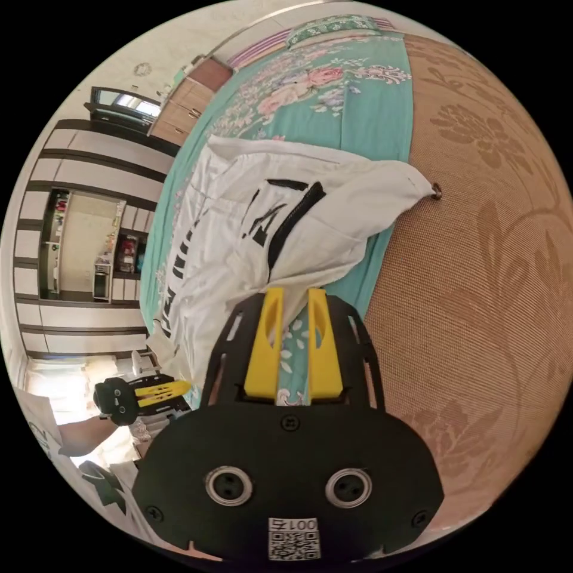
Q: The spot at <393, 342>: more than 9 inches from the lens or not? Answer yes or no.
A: No
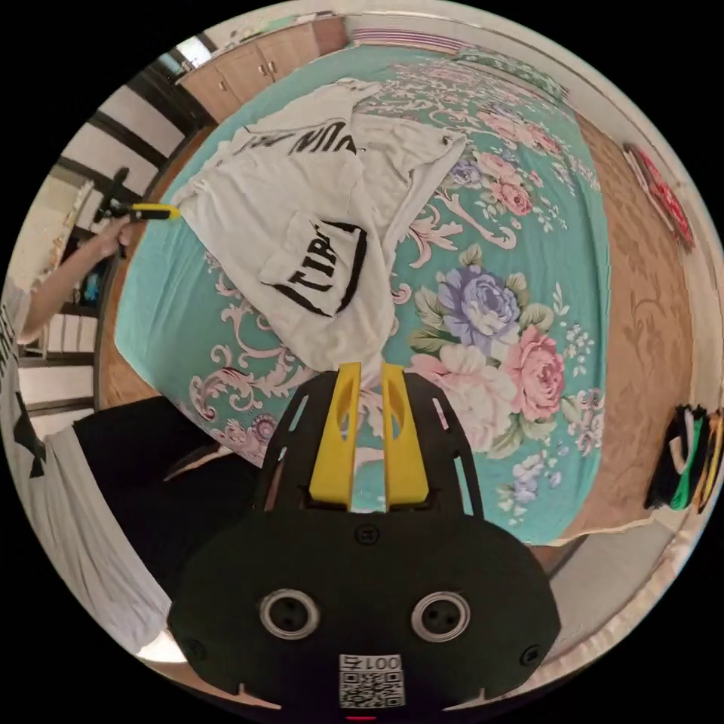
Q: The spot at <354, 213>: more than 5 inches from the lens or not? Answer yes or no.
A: Yes
